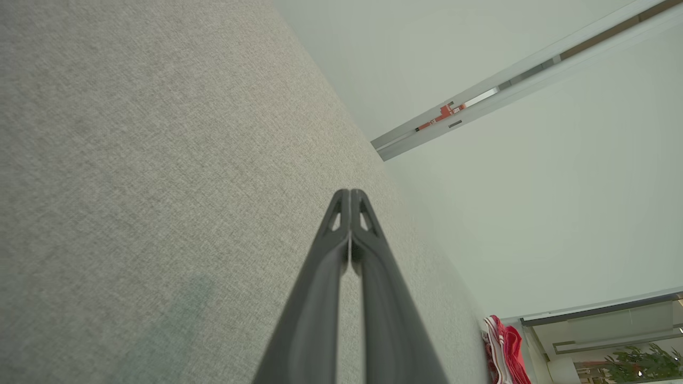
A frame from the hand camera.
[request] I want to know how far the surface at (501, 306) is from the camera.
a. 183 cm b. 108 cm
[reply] b.
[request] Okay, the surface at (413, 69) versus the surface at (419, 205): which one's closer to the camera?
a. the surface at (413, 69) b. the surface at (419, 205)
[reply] a.
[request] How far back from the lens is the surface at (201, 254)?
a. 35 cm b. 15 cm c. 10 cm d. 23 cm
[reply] b.
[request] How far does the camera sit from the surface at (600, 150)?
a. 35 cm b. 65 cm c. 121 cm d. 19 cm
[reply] b.
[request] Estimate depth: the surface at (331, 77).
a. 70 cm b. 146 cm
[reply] a.
